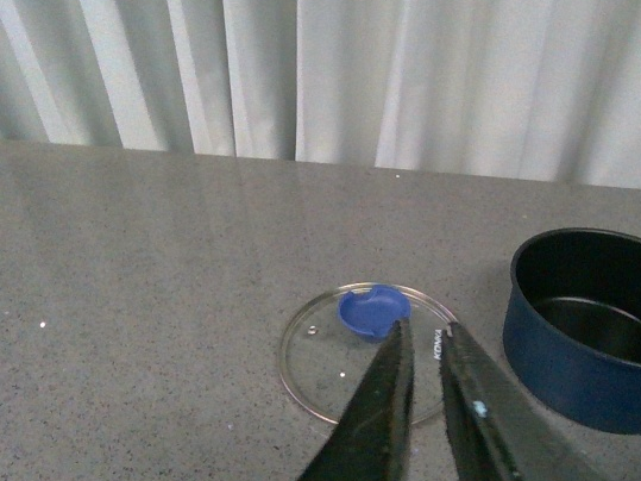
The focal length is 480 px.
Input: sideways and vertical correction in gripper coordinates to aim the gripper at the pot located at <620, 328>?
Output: You'd move 22.4 centimetres right and 23.4 centimetres down.
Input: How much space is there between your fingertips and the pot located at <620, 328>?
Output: Around 42.3 centimetres to the pot located at <620, 328>.
